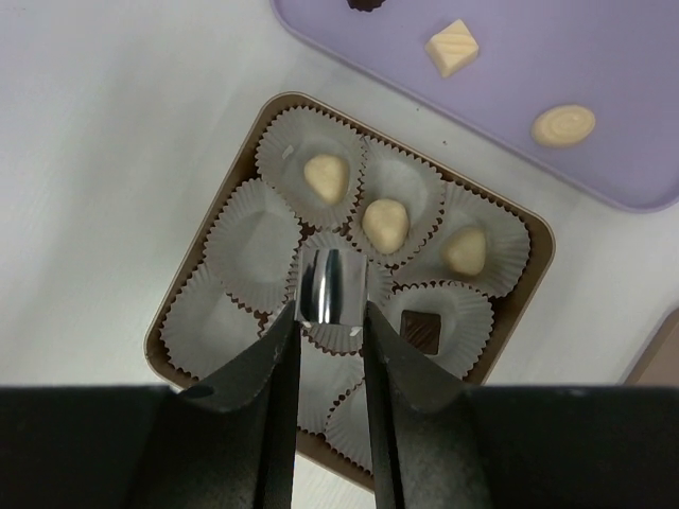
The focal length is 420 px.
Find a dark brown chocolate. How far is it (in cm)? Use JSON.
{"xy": [420, 328], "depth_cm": 27.3}
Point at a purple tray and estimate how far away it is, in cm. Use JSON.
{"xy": [602, 55], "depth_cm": 27.3}
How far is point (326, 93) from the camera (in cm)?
28.5
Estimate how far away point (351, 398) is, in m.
0.263
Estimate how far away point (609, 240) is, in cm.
27.8
